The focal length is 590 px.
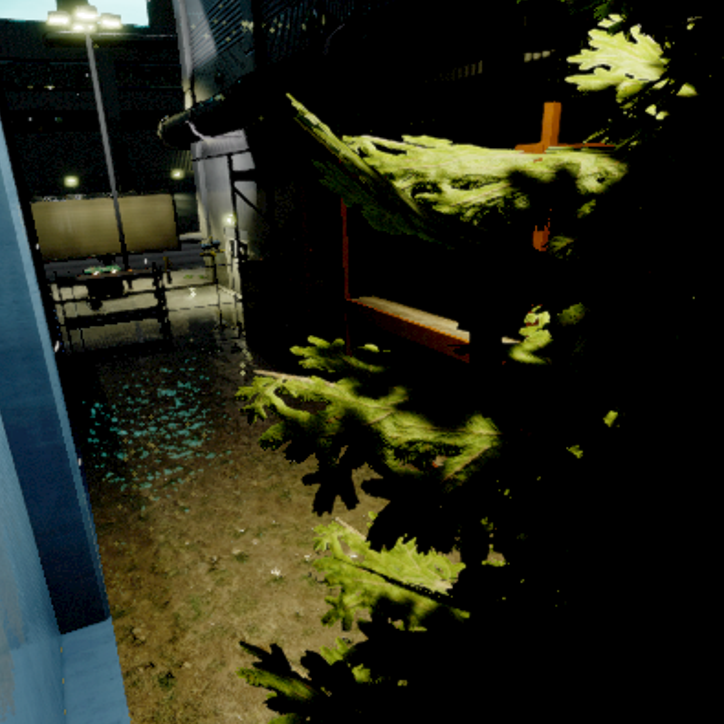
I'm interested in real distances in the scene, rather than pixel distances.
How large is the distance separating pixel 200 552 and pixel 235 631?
60.0 inches

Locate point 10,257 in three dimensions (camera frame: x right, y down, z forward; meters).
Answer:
(-2.87, -0.84, 4.66)

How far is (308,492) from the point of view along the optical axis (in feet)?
27.5

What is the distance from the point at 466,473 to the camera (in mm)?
1669

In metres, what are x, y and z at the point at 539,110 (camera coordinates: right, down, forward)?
(2.38, -3.37, 8.48)

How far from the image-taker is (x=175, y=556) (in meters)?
6.93

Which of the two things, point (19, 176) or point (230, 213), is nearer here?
point (19, 176)

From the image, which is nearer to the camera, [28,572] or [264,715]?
[28,572]

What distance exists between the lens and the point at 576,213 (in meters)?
1.93

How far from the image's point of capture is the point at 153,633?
5.69 metres

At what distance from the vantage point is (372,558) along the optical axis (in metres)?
2.86

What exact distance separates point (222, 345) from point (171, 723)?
12.2m

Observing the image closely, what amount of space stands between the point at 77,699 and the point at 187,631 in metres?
1.17

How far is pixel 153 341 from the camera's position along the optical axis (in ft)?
53.8

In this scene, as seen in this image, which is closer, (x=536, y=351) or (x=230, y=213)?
(x=536, y=351)

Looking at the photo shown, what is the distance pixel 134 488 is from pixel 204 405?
3.38 meters

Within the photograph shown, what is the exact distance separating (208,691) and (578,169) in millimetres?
5128

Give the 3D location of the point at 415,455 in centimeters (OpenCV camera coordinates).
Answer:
(15, 28, 172)

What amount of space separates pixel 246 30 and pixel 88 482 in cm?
1382

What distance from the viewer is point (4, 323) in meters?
4.74

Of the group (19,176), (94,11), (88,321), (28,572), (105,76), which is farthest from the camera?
(105,76)

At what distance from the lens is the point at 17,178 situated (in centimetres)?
1286

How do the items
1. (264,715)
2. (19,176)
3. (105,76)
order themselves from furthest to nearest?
(105,76) > (19,176) > (264,715)
